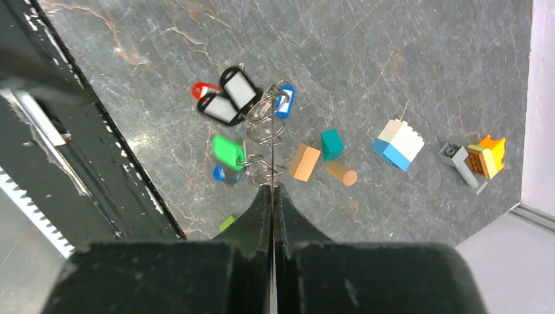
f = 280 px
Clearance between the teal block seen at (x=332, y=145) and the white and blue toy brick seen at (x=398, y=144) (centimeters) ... 6 cm
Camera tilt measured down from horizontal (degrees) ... 62 deg
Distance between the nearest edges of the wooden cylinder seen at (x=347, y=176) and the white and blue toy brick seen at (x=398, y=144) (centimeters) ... 6 cm
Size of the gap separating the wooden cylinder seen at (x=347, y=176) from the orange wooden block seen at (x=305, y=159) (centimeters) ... 4 cm
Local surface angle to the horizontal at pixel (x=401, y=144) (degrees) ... 3 deg
